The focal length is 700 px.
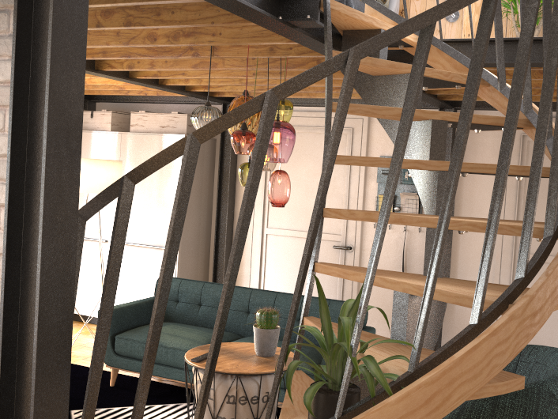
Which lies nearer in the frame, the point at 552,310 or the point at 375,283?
the point at 552,310

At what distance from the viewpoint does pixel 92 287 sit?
731 centimetres

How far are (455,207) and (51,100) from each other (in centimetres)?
484

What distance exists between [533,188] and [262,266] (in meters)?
4.94

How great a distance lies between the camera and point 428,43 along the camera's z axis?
6.45 feet

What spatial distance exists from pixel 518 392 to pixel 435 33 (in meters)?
4.12

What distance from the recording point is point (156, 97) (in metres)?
7.49

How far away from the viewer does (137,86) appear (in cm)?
659

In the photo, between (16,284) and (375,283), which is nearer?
(16,284)

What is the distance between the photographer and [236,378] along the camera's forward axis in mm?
3831

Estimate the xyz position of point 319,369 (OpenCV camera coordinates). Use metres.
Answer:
(0.12, 0.47, 2.07)

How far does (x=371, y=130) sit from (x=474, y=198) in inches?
45.2

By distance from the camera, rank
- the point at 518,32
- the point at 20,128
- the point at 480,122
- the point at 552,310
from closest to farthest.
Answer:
the point at 20,128 → the point at 552,310 → the point at 480,122 → the point at 518,32

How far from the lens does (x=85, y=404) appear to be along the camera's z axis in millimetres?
2198

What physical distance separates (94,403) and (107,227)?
202 inches

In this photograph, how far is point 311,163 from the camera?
22.3ft

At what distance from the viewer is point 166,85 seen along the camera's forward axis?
6097 millimetres

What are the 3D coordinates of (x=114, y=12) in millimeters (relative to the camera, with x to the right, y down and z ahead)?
(-825, -990, 3548)

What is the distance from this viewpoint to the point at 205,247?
285 inches

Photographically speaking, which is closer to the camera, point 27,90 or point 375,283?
point 27,90

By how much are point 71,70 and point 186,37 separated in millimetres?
2054

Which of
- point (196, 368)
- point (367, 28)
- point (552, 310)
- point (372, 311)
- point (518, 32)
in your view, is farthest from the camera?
point (372, 311)

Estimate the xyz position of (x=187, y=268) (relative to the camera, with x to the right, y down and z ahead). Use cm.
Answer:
(-90, 58, 700)
